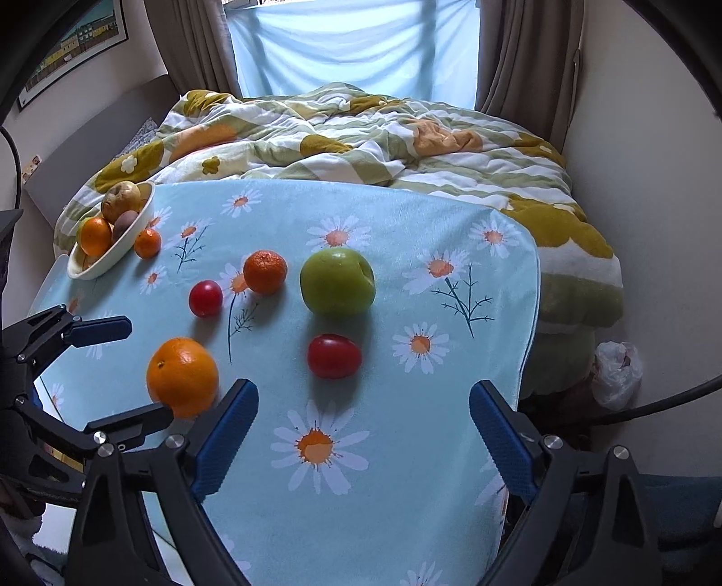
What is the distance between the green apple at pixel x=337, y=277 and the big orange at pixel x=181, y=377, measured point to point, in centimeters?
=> around 12.0 centimeters
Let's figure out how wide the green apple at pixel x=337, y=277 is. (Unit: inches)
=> around 2.0 inches
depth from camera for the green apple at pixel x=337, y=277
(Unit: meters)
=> around 0.173 meters
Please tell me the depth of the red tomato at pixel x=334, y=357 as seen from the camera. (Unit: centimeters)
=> around 17.1 centimeters
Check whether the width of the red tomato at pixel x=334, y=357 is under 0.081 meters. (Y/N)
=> Y
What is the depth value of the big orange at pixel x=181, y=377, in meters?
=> around 0.145 meters
